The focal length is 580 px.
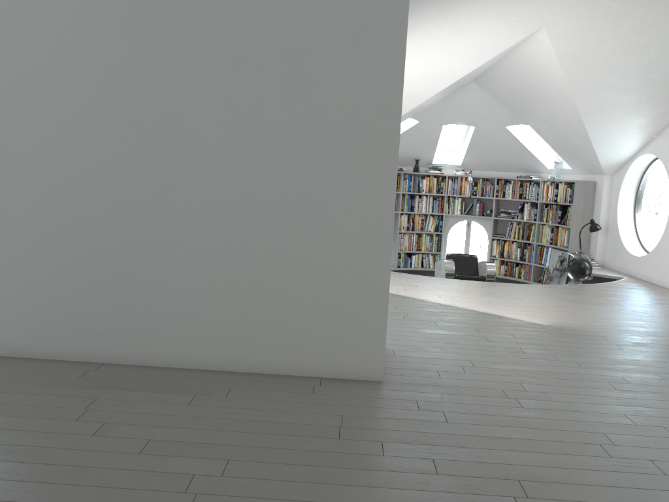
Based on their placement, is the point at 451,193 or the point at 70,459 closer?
the point at 70,459

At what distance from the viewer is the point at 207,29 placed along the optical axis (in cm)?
324

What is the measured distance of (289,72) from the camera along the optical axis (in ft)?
10.7

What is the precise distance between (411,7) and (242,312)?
3.94 meters

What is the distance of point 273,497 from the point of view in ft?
6.97

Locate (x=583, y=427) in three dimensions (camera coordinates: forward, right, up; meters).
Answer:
(2.91, 1.25, -0.98)

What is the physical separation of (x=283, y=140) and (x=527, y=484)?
210 centimetres

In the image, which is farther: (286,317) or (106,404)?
(286,317)

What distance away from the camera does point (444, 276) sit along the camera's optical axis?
9.19 metres

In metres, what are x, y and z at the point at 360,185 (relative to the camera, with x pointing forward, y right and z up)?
(3.30, 0.15, 0.27)

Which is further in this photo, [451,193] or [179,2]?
[451,193]

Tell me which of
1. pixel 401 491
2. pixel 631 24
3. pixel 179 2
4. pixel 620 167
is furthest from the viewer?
pixel 620 167

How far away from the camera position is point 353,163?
10.8ft

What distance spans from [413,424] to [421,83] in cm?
521

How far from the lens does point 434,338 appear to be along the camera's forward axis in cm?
443

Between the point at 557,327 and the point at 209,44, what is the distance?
3686 mm

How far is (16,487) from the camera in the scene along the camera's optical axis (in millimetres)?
2083

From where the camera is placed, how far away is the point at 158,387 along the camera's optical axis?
3.11 metres

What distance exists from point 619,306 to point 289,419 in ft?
15.2

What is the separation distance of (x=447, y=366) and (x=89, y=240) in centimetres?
235

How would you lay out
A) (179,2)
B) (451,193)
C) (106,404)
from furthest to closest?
(451,193) > (179,2) > (106,404)

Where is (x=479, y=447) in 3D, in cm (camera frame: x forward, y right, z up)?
(263, 66, -97)

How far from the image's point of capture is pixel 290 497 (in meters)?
2.13
